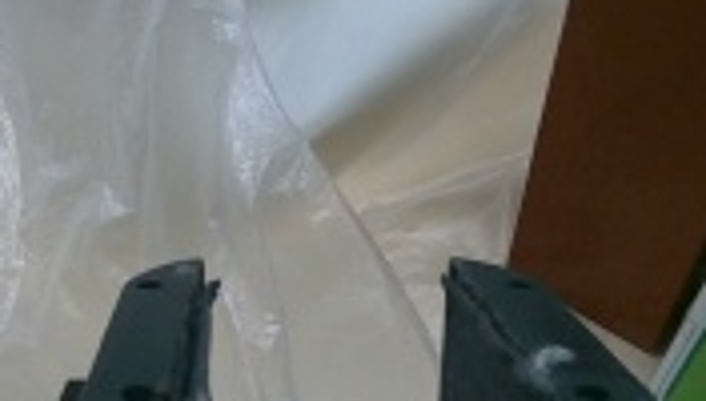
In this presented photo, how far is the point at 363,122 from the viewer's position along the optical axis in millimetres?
352

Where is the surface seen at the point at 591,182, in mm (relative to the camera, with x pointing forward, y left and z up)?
(252, -65, 4)

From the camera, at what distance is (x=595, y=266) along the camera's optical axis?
0.267 metres

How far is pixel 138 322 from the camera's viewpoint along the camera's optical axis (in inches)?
3.41

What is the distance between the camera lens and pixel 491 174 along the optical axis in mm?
336

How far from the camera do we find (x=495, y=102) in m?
0.372

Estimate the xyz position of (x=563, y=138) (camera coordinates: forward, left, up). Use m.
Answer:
(0.251, -0.057, 0.017)

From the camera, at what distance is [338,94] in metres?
0.351

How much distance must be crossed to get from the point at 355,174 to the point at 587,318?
0.100 metres

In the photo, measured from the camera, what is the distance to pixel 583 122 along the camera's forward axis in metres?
0.243

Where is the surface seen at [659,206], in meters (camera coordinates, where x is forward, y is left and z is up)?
(0.241, -0.080, -0.002)

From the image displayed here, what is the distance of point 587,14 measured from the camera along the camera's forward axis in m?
0.226

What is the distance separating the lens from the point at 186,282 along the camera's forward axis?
96mm
